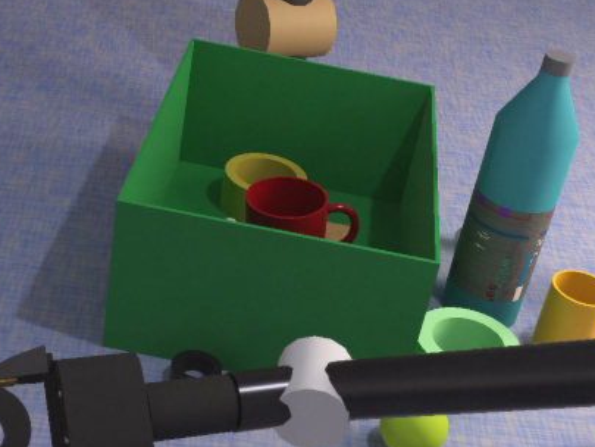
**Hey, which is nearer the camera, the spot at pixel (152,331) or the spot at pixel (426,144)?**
the spot at pixel (152,331)

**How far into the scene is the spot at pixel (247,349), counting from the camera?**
1.086 m

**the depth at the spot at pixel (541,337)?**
1.191 m

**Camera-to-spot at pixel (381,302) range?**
1.044 m

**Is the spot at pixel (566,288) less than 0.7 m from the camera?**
no

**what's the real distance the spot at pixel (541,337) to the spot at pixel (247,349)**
0.326 m

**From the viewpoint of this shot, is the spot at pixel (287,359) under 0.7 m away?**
no

